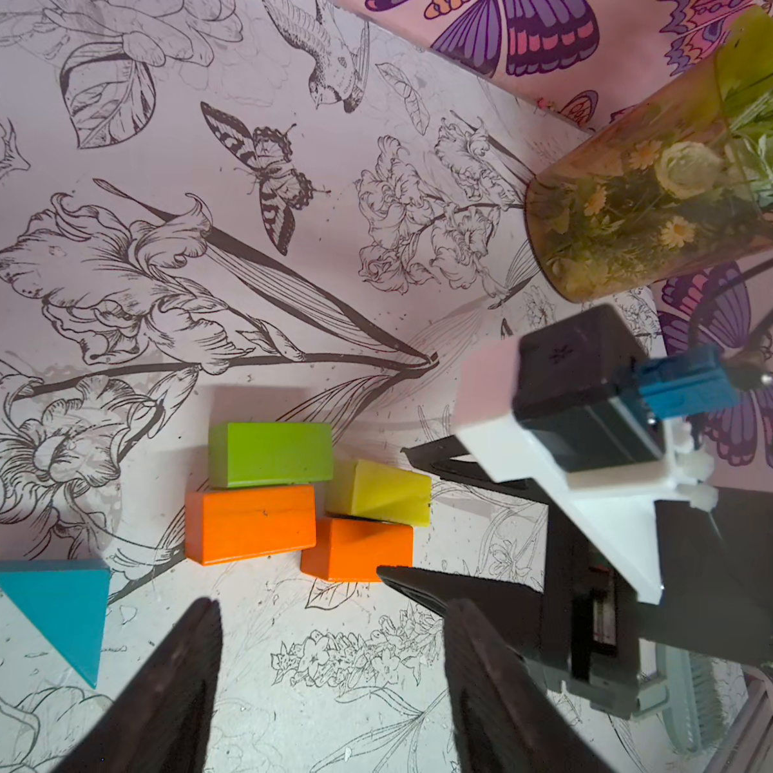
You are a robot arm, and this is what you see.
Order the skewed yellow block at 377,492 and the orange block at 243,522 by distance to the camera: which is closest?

orange block

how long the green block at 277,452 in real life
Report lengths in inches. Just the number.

2.5

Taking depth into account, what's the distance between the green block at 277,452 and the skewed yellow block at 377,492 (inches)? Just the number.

2.6

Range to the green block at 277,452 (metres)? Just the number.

0.224

